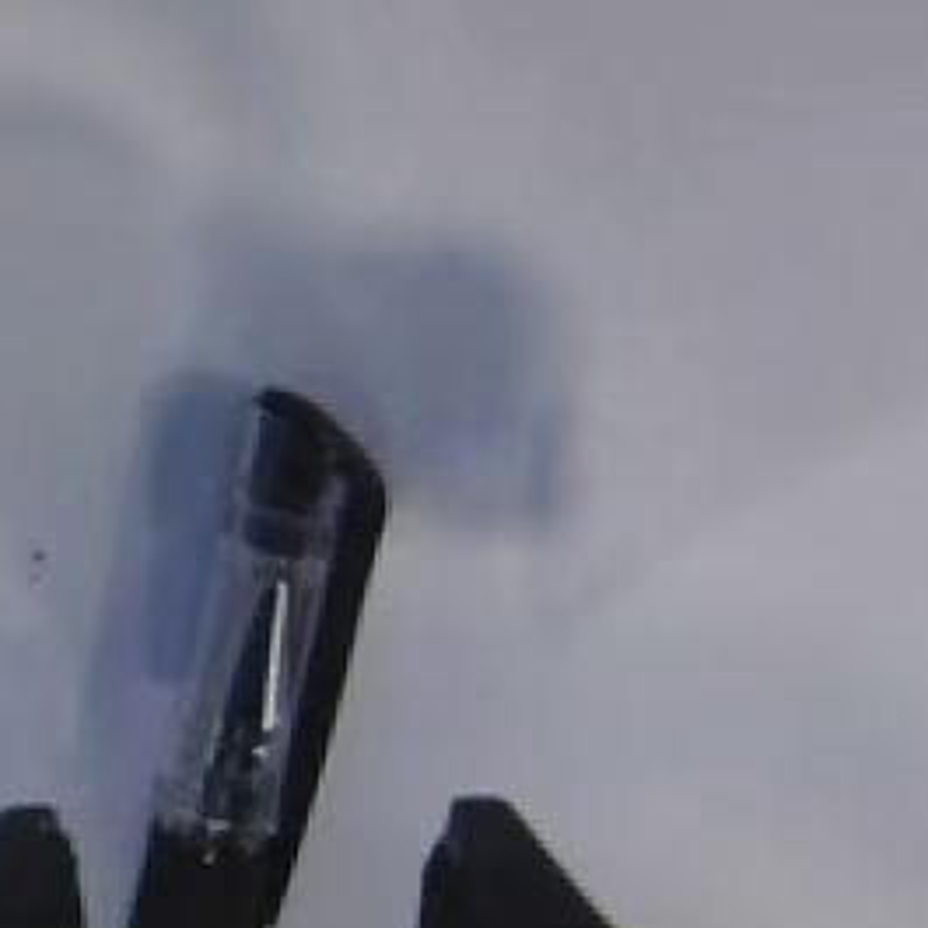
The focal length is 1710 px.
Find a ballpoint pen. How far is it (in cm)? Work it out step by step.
Pixel: (302, 527)
Edge pixels: (136, 887), (276, 920)
Apparent span = √((276 − 136)² + (920 − 887)²) = 144 px
Actual span ≈ 1.2 cm
Distance from the camera = focal length × actual span ÷ apparent span = 1710 × 1.2 ÷ 144 = 14.2 cm
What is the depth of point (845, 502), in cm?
14.7
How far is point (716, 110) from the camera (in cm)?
13.5
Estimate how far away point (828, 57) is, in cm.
13.5
